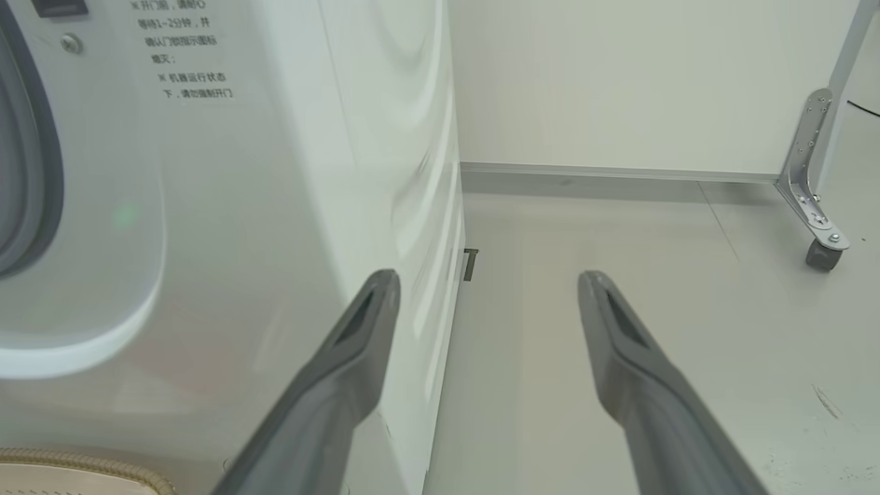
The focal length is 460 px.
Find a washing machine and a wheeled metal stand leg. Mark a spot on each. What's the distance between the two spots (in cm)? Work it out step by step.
Washing machine: pixel (199, 45), depth ≈ 16.2 cm
Wheeled metal stand leg: pixel (829, 245), depth ≈ 64.9 cm
Difference in the image plane ≈ 61.7 cm
Depth difference = 64.9 − 16.2 = 48.7 cm
Distance = √(difference in the image plane² + depth difference²) = √(61.7² + 48.7²) = 78.6 cm
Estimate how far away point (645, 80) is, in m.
0.691
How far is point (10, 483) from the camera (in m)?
0.355
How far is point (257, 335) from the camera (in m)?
0.259
